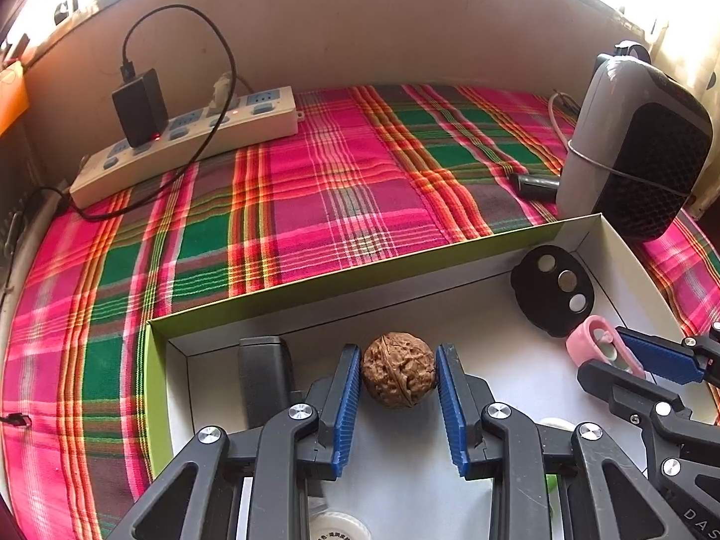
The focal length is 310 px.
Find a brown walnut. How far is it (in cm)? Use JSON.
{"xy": [399, 370], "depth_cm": 10.5}
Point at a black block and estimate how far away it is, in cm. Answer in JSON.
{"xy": [264, 379], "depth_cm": 9.4}
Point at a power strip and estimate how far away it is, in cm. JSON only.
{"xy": [189, 140], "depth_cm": 19.8}
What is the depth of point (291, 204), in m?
0.18
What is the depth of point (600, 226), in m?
0.15
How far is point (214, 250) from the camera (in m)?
0.16
